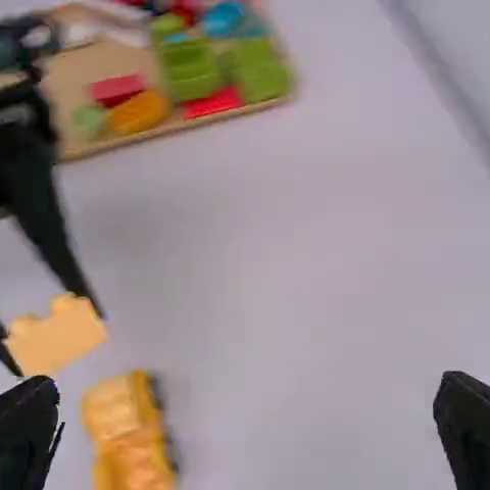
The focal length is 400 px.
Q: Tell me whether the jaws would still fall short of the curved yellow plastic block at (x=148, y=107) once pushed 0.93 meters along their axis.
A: No.
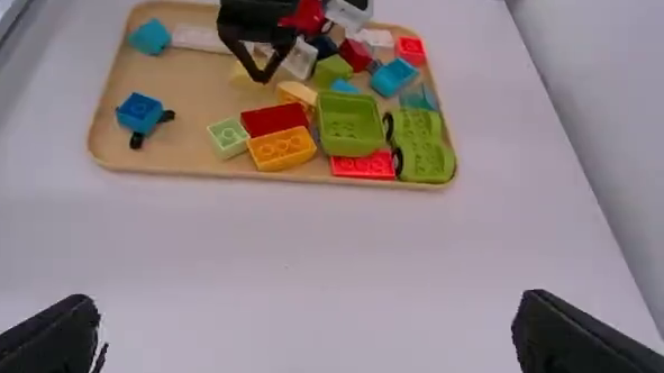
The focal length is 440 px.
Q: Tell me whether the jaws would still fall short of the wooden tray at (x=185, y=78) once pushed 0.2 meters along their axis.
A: Yes.
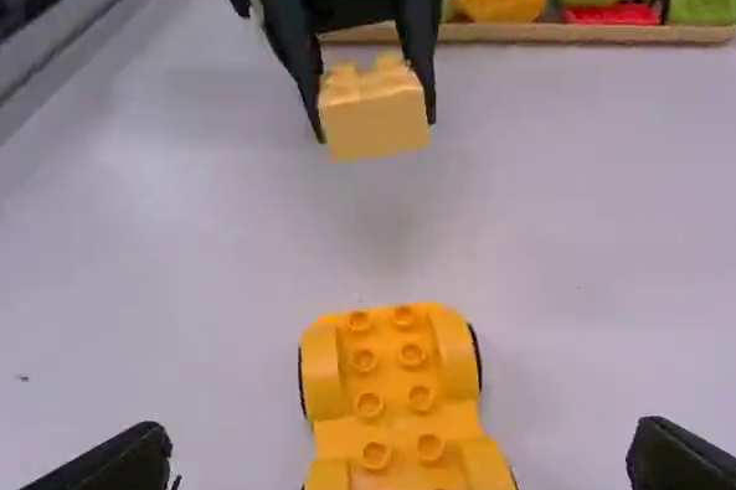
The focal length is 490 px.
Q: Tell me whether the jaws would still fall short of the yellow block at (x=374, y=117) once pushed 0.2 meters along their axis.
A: No.
